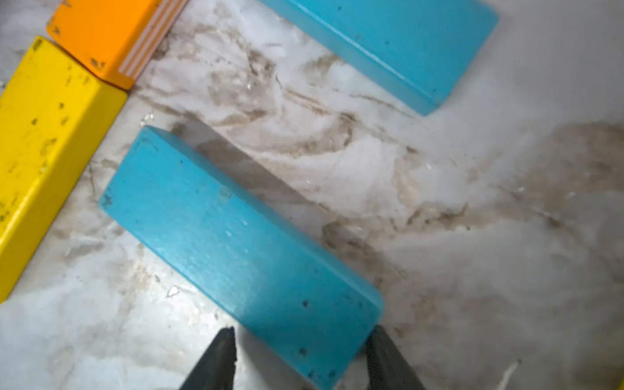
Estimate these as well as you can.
Input: What's the z-distance of point (14, 12) from the camera (inches)? Roughly is fine.
Output: 4 in
Input: Calculate the distance from point (223, 149) to point (373, 322). In inches, please. Roughly is fine.
Output: 3 in
Input: What's the distance from my viewpoint to point (583, 131) (inches)? Roughly is fine.
Output: 4 in
Input: how far away is point (280, 243) from the camera in this shot
In inches, please. Roughly is fine.
Output: 3 in
Input: Point (222, 236): less than 7 in from camera? (yes/no)
Output: yes
